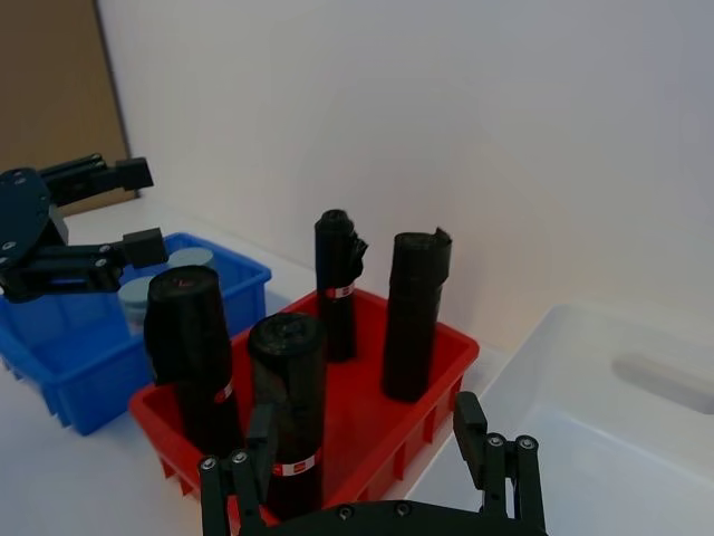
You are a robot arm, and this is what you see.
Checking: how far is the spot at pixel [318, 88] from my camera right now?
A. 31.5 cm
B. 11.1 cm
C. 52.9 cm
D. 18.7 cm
C
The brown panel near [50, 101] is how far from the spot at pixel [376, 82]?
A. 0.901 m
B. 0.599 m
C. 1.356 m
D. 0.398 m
B
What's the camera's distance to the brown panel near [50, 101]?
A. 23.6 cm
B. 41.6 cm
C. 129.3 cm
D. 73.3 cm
D
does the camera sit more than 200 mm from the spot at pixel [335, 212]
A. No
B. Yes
B
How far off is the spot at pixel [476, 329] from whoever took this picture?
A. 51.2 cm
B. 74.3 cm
A
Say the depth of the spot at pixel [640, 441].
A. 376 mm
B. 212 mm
A
